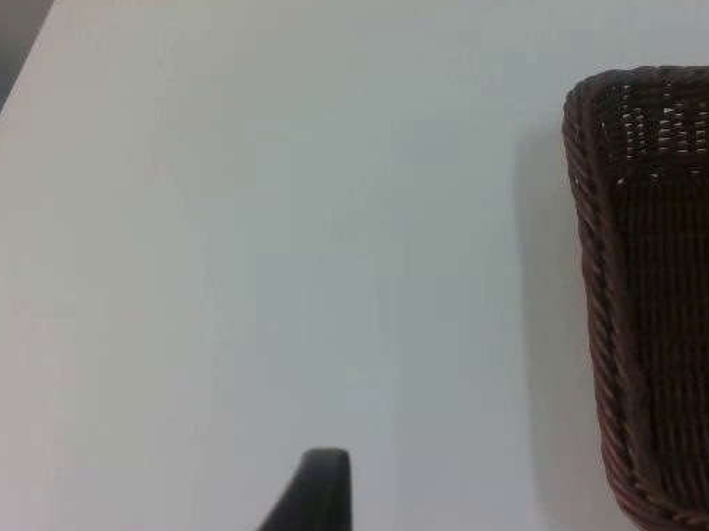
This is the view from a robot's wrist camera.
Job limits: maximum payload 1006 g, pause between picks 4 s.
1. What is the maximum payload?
1006 g
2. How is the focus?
The woven edge is fairly clear, but the dark tip at the bottom is blurred.
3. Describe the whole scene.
A dark brown woven basket sits on a plain, pale surface, cut off by the right edge of the photo. A blurry dark shape, probably a gripper tip, pokes in at the bottom. The rest of the surface is bare, with a grey area in the top left corner.
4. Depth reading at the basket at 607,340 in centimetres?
39.0
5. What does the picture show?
It shows part of a dark brown woven basket on a pale surface, with a dark blurry tip at the bottom edge.
